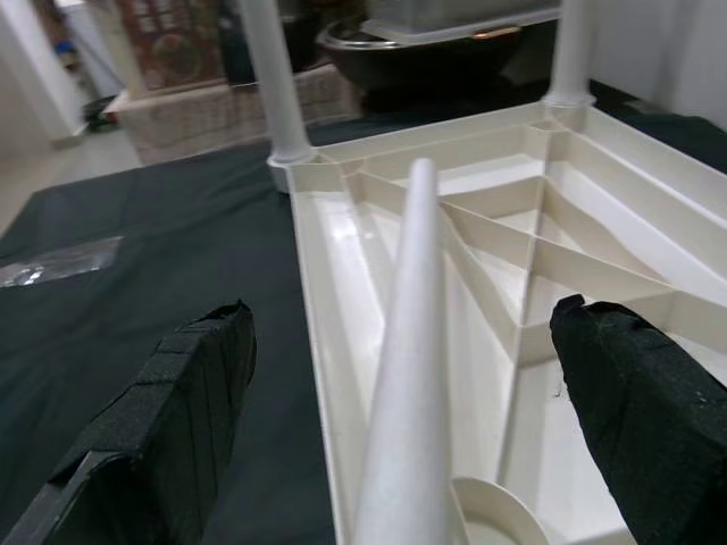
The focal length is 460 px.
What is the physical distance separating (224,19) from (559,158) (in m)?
0.744

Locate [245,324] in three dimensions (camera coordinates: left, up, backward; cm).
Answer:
(2.6, -1.2, -10.1)

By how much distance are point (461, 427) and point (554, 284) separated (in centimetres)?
12.5

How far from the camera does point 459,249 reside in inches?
12.84

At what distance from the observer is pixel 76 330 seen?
0.364 meters

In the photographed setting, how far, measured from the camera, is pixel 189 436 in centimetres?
7.0

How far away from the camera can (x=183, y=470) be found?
69 mm

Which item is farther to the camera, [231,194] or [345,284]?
[231,194]

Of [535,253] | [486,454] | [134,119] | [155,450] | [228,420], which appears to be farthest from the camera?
[134,119]

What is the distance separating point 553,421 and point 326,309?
14.9cm

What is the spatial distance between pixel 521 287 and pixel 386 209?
0.502 feet

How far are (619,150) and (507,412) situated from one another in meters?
0.317

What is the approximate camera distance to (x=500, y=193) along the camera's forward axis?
1.254 feet

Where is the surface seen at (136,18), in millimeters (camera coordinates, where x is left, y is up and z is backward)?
(441, 482, -880)

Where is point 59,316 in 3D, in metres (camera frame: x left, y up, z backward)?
(0.256, -0.040, -0.382)

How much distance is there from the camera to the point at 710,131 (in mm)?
483

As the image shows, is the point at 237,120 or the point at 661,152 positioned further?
the point at 237,120

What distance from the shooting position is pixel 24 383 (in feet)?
1.069

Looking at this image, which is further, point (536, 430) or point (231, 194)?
point (231, 194)

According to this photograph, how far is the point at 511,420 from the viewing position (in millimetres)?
233

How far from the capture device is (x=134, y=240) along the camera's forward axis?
469 millimetres

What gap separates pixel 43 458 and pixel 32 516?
0.282 m

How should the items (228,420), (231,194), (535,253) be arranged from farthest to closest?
(231,194) > (535,253) > (228,420)
